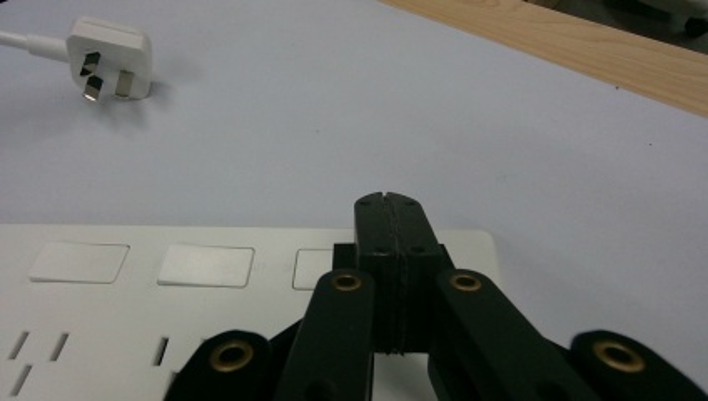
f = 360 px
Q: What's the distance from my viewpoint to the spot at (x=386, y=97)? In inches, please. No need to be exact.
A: The camera is 8 inches from the spot at (x=386, y=97).
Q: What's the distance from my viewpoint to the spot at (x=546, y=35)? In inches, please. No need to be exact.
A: The camera is 10 inches from the spot at (x=546, y=35).
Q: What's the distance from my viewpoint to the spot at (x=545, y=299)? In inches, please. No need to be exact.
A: The camera is 5 inches from the spot at (x=545, y=299).
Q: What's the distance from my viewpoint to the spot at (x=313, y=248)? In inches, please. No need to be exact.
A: The camera is 5 inches from the spot at (x=313, y=248).
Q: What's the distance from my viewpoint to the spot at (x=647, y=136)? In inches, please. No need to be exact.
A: The camera is 7 inches from the spot at (x=647, y=136).
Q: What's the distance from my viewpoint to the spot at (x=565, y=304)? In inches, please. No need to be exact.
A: The camera is 5 inches from the spot at (x=565, y=304).
